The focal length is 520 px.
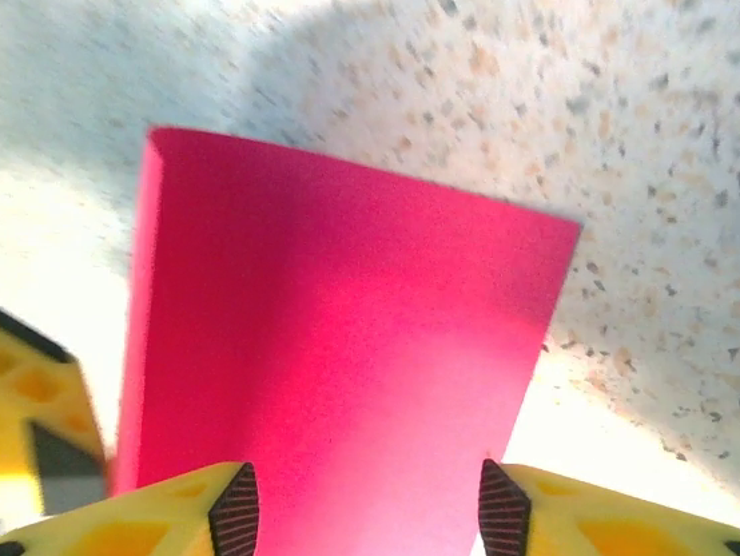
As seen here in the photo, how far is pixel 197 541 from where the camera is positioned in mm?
64

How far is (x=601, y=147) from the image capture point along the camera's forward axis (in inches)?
4.12

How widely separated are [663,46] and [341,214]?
0.269 feet

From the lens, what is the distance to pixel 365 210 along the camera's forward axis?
141 mm

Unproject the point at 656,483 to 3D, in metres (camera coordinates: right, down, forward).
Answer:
(0.057, 0.041, 0.103)

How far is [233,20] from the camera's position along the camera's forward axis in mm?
170

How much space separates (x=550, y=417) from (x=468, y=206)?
2.02 inches

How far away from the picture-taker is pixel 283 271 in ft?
0.51

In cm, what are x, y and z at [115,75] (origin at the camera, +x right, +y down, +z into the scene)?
(-10.7, -8.5, 21.9)

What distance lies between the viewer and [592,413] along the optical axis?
11.0 cm

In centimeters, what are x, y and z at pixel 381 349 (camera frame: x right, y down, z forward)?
(0.3, 1.9, 14.1)

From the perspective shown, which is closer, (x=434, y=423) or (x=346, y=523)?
(x=434, y=423)

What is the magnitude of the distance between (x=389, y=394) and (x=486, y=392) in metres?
0.03

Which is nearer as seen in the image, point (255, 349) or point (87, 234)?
point (255, 349)

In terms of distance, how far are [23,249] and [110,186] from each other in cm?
11.7

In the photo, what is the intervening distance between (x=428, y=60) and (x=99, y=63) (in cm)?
16.9

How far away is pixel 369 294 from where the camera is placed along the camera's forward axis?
0.464ft

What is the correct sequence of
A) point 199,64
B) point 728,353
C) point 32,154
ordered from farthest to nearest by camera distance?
1. point 32,154
2. point 199,64
3. point 728,353

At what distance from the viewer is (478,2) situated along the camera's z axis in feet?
0.39

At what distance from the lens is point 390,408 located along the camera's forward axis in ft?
0.46

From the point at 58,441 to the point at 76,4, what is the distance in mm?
204

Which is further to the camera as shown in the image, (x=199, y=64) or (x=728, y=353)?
(x=199, y=64)

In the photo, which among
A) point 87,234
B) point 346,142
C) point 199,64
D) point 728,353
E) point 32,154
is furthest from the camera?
point 32,154
